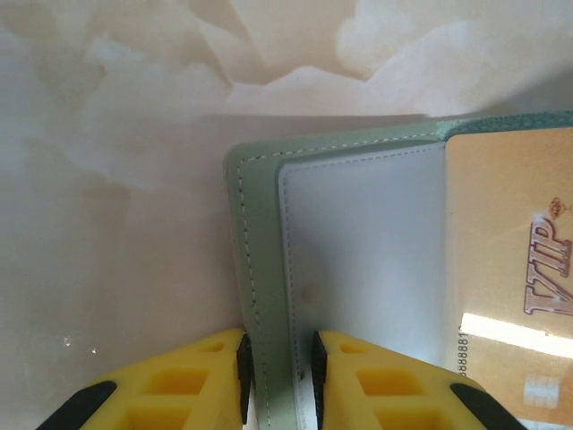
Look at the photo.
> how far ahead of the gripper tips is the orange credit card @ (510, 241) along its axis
about 0.6 inches
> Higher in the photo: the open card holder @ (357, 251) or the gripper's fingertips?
the open card holder @ (357, 251)
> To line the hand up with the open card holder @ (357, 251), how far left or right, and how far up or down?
right 0.8 inches, up 0.9 inches
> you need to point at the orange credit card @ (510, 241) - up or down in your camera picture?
up
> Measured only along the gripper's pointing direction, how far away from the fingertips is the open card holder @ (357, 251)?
about 0.5 inches
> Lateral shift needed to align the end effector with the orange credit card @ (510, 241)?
right 2.5 inches
